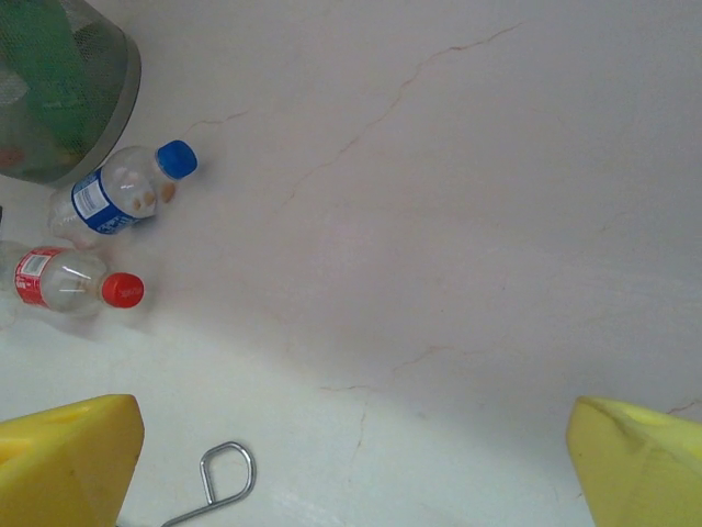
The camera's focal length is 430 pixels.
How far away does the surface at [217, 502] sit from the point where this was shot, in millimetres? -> 306 millimetres
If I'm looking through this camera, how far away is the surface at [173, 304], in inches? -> 14.9 inches
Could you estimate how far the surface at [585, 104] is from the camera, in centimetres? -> 25.5 centimetres
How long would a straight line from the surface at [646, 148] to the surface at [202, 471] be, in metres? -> 0.359 metres
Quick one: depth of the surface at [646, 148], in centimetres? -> 23.4 centimetres
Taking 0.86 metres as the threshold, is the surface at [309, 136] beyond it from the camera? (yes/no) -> No
